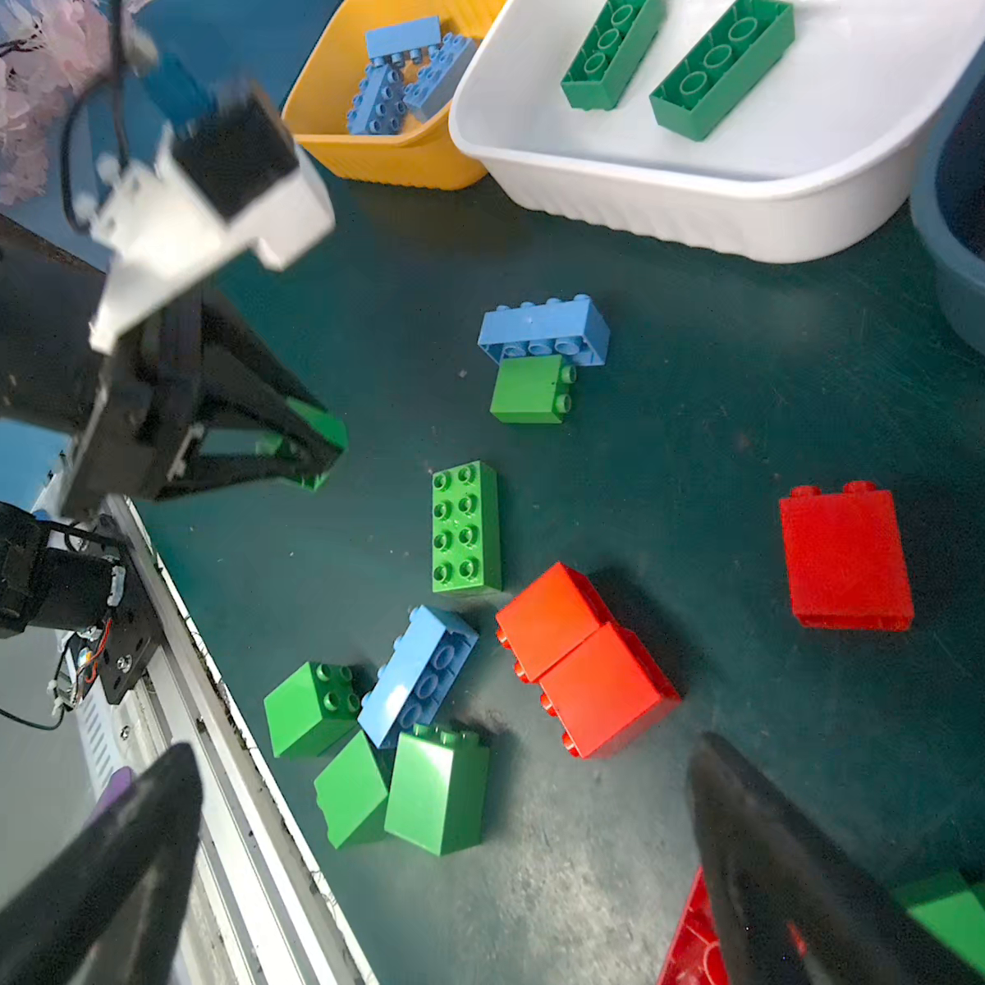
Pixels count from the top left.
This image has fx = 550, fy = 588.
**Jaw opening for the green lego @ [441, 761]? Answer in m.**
0.042 m.

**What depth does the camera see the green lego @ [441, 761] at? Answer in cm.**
24.1 cm.

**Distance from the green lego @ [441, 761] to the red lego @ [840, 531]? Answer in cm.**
17.6 cm.

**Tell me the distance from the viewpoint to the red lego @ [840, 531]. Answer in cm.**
18.5 cm.

